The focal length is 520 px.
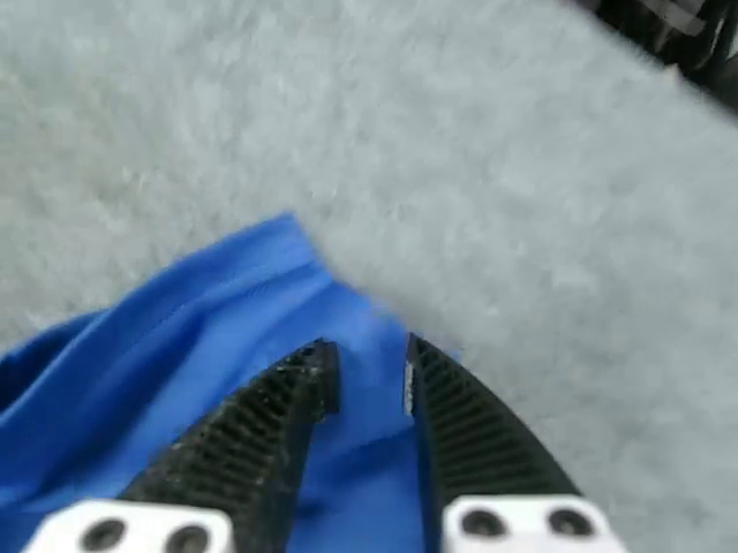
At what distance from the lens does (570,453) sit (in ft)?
0.537

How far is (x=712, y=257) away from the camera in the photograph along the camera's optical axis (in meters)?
0.189

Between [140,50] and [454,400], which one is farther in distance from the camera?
[140,50]

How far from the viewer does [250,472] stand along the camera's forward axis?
0.088m

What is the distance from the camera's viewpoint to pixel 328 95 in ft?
0.561

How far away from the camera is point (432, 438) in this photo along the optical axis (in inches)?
3.78

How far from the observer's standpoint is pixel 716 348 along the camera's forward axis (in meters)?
0.182

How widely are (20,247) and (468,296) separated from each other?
0.131 m

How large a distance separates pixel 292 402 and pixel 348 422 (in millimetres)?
33

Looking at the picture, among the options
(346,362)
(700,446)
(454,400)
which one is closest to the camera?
(454,400)

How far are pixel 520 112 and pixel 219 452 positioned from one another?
0.491 feet

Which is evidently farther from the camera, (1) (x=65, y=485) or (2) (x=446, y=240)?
(2) (x=446, y=240)

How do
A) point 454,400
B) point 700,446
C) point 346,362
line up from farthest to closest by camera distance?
point 700,446, point 346,362, point 454,400

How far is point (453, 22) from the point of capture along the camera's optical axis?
0.186 meters

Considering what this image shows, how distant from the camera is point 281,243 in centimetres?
15.0

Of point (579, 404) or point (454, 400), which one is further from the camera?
point (579, 404)

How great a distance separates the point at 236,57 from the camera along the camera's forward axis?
0.167 m

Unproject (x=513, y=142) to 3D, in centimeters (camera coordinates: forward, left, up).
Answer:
(18.1, -5.2, 4.4)

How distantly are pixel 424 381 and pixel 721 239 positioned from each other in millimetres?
145

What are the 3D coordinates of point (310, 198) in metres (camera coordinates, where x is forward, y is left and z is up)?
(0.163, 0.016, 0.022)

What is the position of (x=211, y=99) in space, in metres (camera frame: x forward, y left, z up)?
(0.163, 0.047, 0.052)

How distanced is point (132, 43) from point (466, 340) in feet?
0.454

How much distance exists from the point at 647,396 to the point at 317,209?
0.124m
